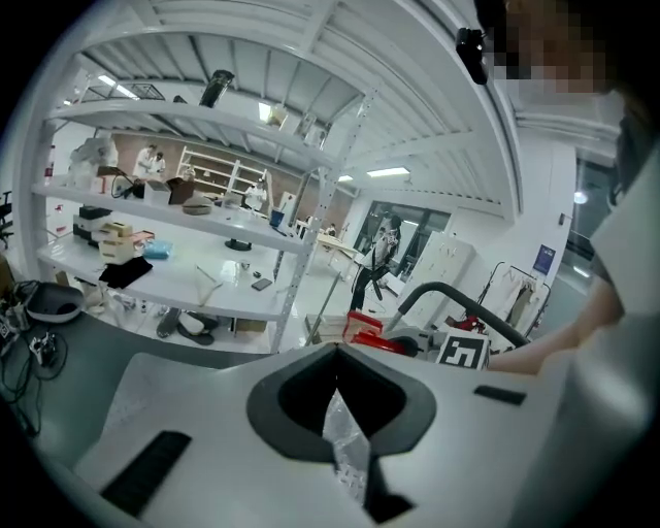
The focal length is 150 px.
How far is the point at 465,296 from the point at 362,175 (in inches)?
186.37

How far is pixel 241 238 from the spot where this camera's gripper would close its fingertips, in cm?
65.8

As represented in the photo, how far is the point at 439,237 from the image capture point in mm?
2826

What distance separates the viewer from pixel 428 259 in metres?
2.98

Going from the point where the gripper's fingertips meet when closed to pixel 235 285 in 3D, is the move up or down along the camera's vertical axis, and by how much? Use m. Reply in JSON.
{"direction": "down", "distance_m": 0.065}

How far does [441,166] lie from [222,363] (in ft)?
12.53

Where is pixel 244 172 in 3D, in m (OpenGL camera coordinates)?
(-2.987, 3.168, -4.376)

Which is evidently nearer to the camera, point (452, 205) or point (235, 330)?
point (235, 330)

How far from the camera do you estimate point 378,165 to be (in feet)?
10.74

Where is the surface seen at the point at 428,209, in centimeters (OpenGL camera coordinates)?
(265.2, 159.4, -384.3)

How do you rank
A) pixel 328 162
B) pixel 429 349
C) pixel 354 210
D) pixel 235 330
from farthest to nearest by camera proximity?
pixel 354 210, pixel 235 330, pixel 328 162, pixel 429 349

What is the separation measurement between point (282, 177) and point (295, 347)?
17.748 feet

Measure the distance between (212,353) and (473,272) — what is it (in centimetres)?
392.0

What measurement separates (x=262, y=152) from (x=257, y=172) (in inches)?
189.78

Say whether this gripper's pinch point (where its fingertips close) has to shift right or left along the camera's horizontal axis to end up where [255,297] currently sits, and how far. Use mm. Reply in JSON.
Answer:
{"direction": "left", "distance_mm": 484}

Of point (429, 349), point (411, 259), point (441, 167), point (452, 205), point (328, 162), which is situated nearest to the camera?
point (429, 349)

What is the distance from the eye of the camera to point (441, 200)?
3.25m

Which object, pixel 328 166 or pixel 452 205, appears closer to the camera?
pixel 328 166

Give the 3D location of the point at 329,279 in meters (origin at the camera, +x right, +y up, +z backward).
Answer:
(-0.091, -0.290, -3.341)

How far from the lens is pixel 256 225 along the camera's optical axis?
73.1cm

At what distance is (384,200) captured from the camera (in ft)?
16.39

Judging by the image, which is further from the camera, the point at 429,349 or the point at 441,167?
the point at 441,167

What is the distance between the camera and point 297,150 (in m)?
0.53

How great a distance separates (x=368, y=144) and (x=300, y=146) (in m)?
2.93

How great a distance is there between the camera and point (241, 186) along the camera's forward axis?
14.876 feet

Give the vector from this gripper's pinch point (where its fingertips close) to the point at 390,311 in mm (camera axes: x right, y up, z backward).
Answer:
(1121, -854, -2841)

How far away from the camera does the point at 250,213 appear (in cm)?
91.7
